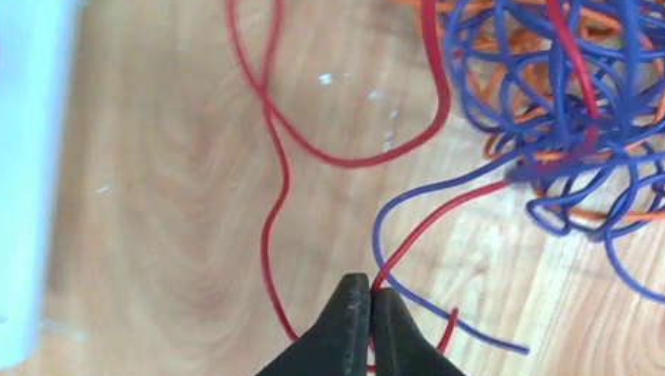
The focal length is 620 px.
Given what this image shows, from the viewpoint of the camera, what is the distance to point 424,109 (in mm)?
177

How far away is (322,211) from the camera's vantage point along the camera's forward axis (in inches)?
7.42

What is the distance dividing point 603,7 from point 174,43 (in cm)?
11.5

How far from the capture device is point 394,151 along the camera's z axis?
7.12 inches

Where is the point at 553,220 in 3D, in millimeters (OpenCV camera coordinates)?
(67, 10, 182)

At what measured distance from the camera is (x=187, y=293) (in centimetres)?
20.1

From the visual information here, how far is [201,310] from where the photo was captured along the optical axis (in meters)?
0.202

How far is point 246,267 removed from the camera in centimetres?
19.6

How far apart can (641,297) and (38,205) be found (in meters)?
0.176

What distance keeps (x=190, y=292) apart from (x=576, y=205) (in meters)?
0.123

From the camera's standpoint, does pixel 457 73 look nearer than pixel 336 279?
Yes

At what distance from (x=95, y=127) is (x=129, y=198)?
2.3cm

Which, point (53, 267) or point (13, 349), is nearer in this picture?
point (13, 349)

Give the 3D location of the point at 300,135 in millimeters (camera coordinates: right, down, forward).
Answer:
(-9, -15, 182)

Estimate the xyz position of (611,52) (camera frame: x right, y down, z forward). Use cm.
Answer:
(7.0, -3.4, 15.2)

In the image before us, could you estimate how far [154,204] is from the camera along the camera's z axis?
7.61 inches

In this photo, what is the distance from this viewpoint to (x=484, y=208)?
0.601 feet

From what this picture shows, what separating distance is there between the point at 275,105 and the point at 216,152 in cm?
2.3

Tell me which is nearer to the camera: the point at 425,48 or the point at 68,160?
the point at 425,48

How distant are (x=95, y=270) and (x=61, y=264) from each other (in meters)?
0.011

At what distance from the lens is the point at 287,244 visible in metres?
0.193
